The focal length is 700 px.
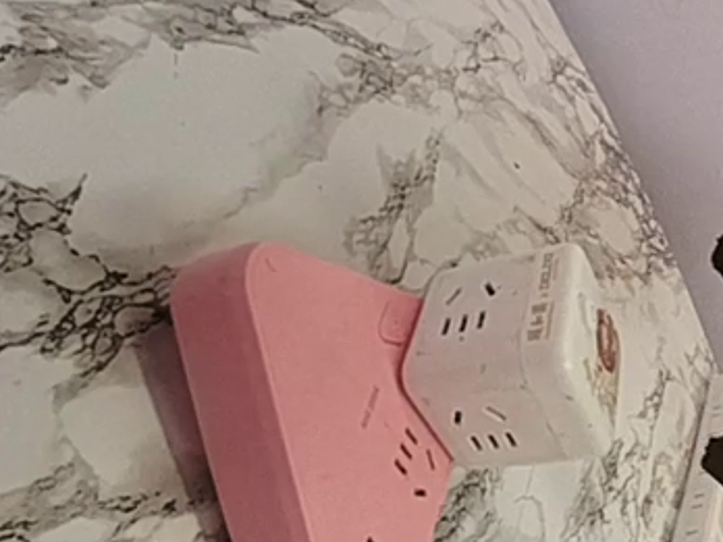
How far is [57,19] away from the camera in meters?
0.223

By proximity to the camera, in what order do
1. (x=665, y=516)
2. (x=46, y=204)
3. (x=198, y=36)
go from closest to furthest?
1. (x=46, y=204)
2. (x=198, y=36)
3. (x=665, y=516)

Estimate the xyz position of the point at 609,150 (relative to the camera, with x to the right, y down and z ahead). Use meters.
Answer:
(0.233, -0.110, 0.624)

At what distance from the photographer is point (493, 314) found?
0.723ft

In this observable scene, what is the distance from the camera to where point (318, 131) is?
0.309 m

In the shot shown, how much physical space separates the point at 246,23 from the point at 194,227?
0.115 meters

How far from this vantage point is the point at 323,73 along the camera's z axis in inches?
12.97

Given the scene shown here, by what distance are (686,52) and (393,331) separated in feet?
1.918

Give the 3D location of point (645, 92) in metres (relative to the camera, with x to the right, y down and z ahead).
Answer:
(0.302, -0.185, 0.687)

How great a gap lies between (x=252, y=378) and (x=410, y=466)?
0.071 m

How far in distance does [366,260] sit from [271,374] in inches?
4.97

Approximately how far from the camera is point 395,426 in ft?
0.727

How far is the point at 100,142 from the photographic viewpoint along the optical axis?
8.69 inches

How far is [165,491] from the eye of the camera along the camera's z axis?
0.193 m

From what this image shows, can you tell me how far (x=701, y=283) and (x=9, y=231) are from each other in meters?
0.690

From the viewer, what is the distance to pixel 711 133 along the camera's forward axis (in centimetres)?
65.5

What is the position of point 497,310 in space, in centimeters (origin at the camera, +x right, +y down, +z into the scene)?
(4.3, 1.3, 22.0)

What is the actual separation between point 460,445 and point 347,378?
2.22 inches

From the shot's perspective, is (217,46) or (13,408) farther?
(217,46)

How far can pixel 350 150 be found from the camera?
0.321 meters

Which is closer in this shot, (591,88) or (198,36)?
(198,36)

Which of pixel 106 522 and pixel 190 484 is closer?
pixel 106 522

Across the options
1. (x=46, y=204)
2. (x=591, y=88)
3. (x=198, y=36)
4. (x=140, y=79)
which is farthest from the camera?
(x=591, y=88)
